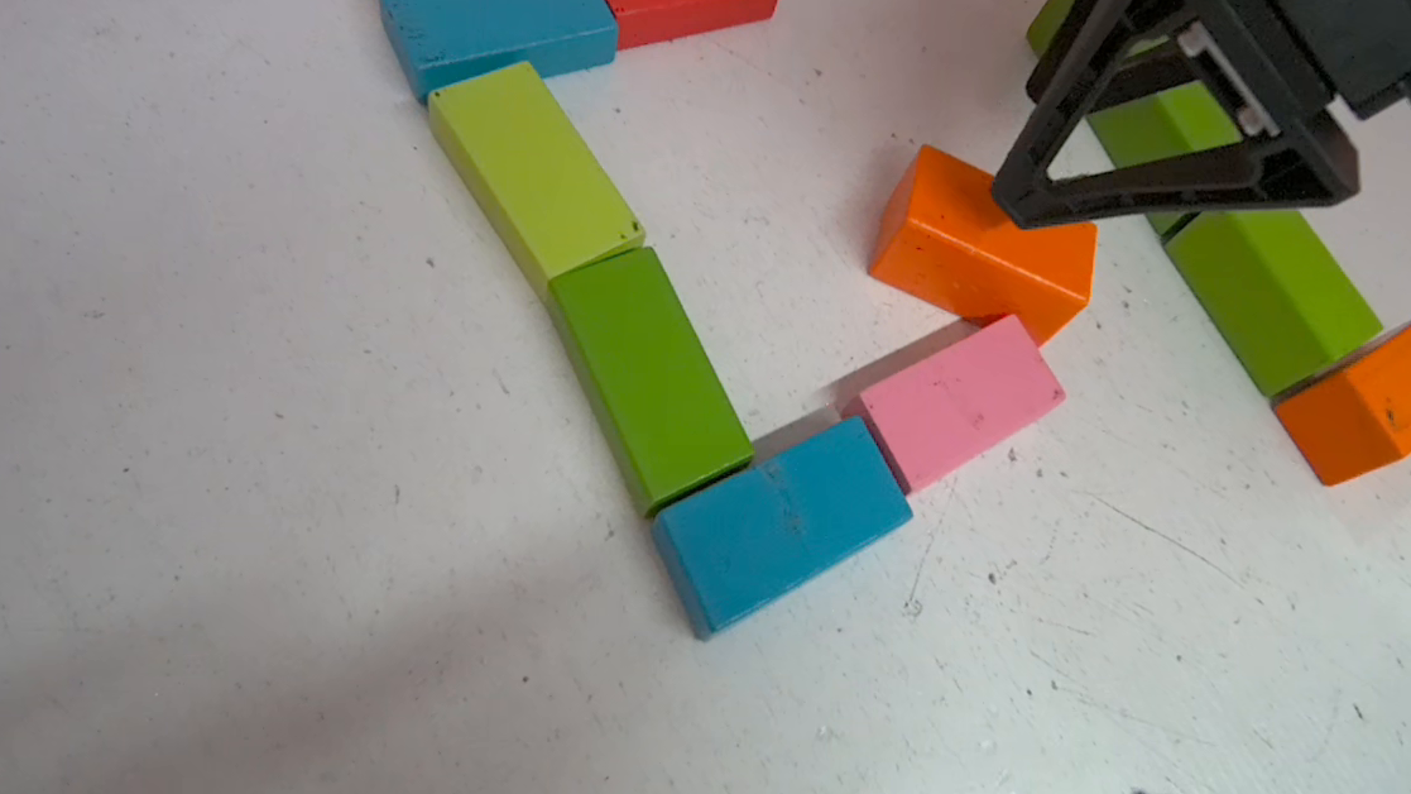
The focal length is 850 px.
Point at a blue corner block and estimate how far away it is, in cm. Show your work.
Location: (810, 506)
Opposite edges: (674, 579), (886, 464)
Size in the image = sqrt((886 - 674)^2 + (579 - 464)^2) = 241 px
Physical size ≈ 6.0 cm
Depth = focal length * physical size / size in the image = 850 * 6.0 / 241 = 21.2 cm
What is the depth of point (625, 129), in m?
0.256
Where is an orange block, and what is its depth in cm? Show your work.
Location: (954, 248)
Opposite edges: (889, 206), (1089, 297)
Size in the image = sqrt((1089 - 889)^2 + (297 - 206)^2) = 220 px
Physical size ≈ 6.3 cm
Depth = focal length * physical size / size in the image = 850 * 6.3 / 220 = 24.3 cm
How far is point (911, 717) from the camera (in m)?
0.211
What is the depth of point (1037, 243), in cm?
24.7
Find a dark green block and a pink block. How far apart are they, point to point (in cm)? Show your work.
Dark green block: pixel (676, 433), depth ≈ 20.7 cm
Pink block: pixel (979, 391), depth ≈ 23.7 cm
Offset in the image plane ≈ 8.1 cm
Depth offset = 23.7 - 20.7 = 3.0 cm
Distance = sqrt(offset in the image plane^2 + depth offset^2) = sqrt(8.1^2 + 3.0^2) = 8.6 cm
